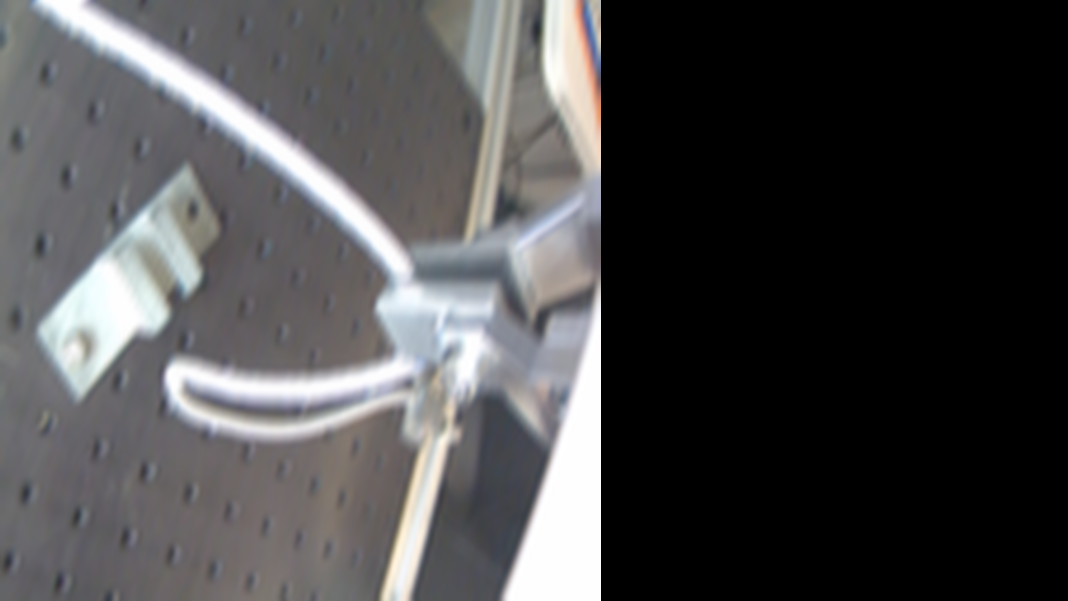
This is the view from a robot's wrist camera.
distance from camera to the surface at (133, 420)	21.5 cm
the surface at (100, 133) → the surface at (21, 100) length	3.7 cm
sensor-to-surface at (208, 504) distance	23.9 cm
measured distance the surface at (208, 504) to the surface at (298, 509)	5.9 cm
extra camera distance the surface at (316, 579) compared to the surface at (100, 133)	8.0 cm
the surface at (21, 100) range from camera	18.0 cm
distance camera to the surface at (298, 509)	27.4 cm
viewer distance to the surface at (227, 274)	24.4 cm
